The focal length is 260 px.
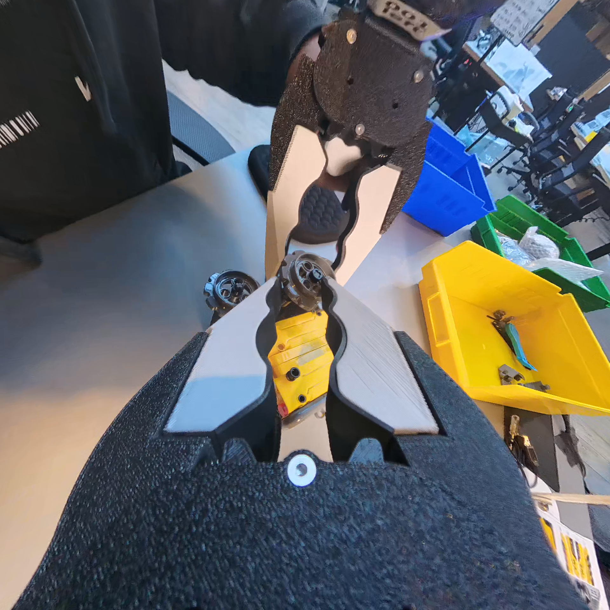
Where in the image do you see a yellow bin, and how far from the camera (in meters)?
(515, 333), 0.483 meters

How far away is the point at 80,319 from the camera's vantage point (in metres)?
0.21

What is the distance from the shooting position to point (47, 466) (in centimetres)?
17.1

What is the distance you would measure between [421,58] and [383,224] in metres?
0.09

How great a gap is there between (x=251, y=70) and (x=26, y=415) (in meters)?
0.35

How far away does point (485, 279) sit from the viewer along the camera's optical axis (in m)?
0.44

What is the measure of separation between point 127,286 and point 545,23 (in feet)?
21.22

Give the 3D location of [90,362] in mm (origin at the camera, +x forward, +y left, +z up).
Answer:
(205, 172, -46)

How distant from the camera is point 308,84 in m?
0.15

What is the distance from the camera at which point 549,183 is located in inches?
104.12

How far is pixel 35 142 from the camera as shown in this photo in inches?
6.94

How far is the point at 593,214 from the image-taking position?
3201 mm

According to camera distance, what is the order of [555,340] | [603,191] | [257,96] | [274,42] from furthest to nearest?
[603,191] → [555,340] → [257,96] → [274,42]

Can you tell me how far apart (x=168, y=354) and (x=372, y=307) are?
0.27 meters

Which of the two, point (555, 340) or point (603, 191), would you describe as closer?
point (555, 340)

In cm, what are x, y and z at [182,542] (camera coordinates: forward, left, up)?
(4.2, 2.0, -3.9)

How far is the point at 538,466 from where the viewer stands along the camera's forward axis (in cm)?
38.3

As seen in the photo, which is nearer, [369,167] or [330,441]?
[369,167]
